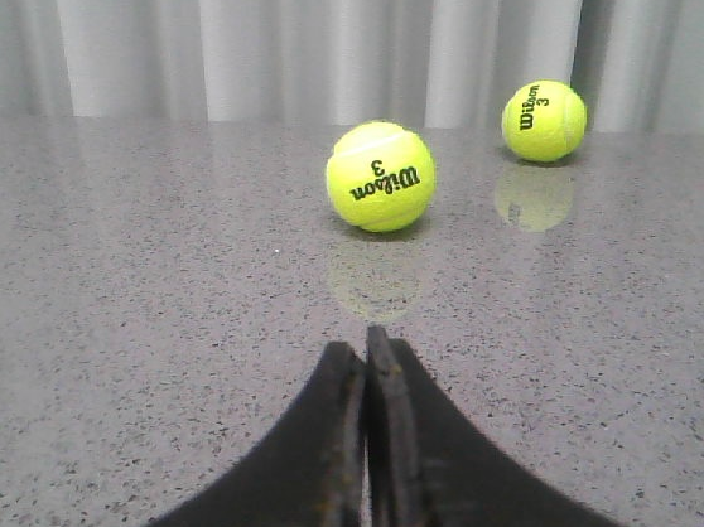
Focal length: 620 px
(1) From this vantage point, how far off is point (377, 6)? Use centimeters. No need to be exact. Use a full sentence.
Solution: Relative to the camera, point (377, 6) sits at a depth of 60 centimeters.
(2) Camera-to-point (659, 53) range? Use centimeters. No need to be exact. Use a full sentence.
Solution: Point (659, 53) is at a depth of 62 centimeters.
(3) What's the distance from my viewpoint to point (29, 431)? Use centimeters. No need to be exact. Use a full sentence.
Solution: Point (29, 431) is at a depth of 23 centimeters.
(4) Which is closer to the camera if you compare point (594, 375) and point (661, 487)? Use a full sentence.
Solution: Between point (661, 487) and point (594, 375), the nearer to the camera turns out to be point (661, 487).
